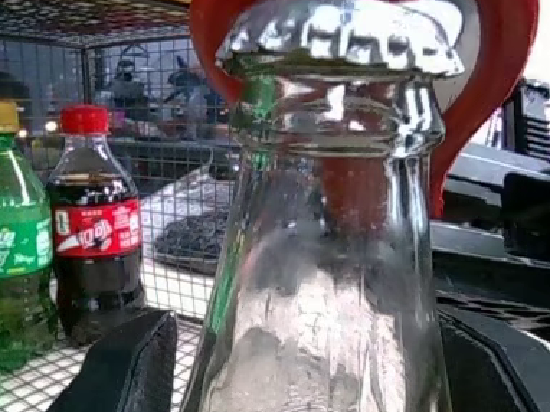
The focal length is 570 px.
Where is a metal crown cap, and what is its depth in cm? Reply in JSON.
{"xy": [331, 28], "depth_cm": 6.9}
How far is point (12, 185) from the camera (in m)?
0.339
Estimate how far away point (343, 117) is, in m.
0.075
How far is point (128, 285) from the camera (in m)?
0.417
